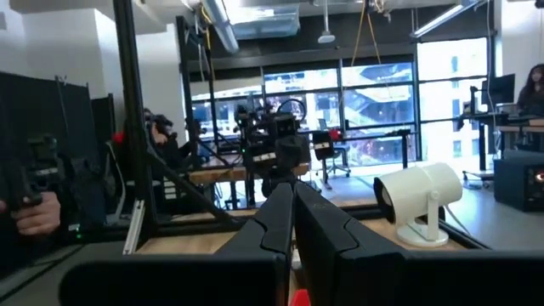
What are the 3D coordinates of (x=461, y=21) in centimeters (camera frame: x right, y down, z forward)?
(298.3, -200.7, 427.3)

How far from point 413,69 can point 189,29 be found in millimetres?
3702

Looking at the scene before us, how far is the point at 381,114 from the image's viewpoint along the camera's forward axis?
171.68 inches

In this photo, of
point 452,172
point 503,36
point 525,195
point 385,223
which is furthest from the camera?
point 503,36

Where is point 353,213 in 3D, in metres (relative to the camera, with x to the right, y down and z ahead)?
(0.227, 0.173, 0.761)

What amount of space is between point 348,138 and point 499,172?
1934mm

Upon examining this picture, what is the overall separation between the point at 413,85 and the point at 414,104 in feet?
0.960

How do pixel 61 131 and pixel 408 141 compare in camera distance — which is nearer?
pixel 61 131

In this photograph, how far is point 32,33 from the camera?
312.0 cm

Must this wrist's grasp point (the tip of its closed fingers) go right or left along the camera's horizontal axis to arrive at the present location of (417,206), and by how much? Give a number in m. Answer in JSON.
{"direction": "right", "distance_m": 0.291}

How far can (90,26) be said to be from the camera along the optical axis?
125.80 inches

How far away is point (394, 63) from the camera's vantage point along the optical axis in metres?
4.324

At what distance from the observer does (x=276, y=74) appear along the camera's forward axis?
440.8cm

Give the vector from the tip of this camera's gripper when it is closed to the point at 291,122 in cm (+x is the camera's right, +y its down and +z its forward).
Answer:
(3.7, -8.1, 51.3)

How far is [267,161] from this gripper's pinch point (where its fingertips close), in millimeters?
487

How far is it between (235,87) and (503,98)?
3.539 m

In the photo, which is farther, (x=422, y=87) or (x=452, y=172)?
(x=422, y=87)

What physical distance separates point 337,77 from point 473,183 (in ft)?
7.632

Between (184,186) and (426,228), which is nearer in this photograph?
(426,228)

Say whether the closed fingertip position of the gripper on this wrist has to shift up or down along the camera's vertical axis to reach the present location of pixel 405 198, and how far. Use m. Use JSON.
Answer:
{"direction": "down", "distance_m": 0.079}

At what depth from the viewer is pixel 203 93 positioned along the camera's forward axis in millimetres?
3933

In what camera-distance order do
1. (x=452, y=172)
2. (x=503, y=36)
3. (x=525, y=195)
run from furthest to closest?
(x=503, y=36), (x=525, y=195), (x=452, y=172)

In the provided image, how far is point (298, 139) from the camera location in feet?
1.897

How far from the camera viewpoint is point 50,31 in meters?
3.141

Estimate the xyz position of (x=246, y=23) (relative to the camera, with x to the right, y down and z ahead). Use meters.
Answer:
(-0.344, -1.788, 3.887)

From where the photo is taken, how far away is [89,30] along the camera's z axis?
3196mm

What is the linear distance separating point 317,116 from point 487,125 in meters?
2.190
